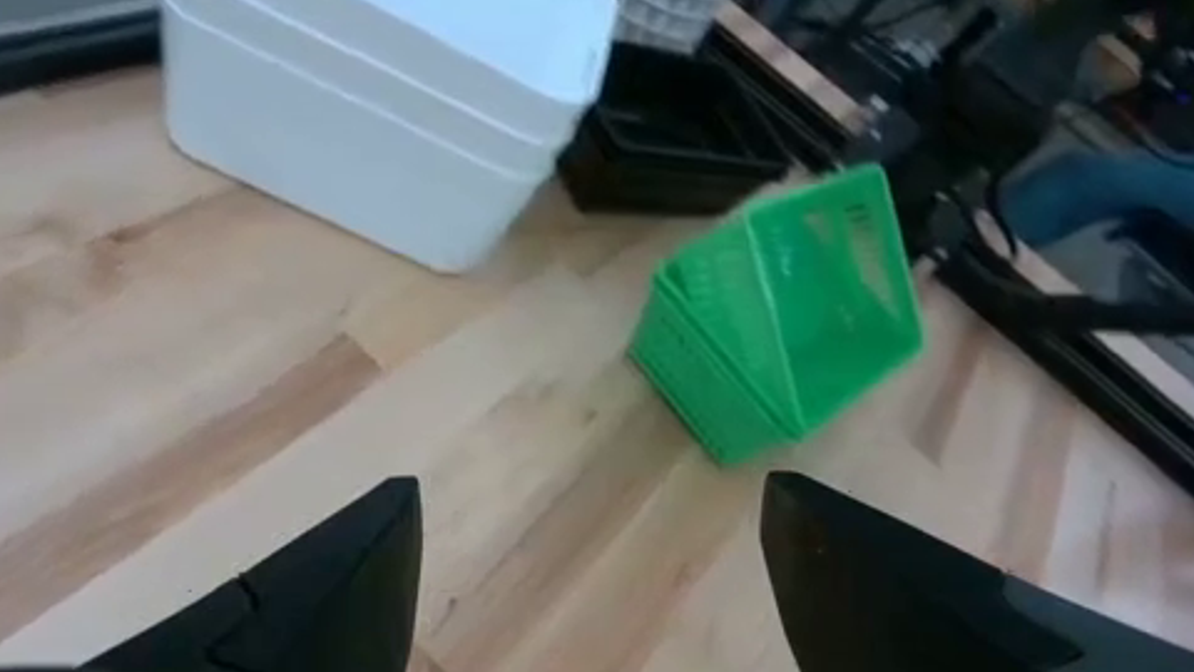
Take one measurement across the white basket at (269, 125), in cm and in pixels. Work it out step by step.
True size: about 17.7 cm
Edges: (164, 64), (504, 230)
Size in pixels = sqrt((504 - 164)^2 + (230 - 64)^2) = 378 px
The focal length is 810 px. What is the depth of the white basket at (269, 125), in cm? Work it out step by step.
Distance from the camera = focal length * true size / size in pixels = 810 * 17.7 / 378 = 37.9 cm
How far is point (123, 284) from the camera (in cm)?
35.3
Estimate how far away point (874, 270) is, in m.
0.474
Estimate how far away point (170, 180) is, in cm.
39.8
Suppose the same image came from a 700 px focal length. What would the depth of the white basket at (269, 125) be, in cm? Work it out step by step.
Distance from the camera = focal length * true size / size in pixels = 700 * 17.7 / 378 = 32.8 cm
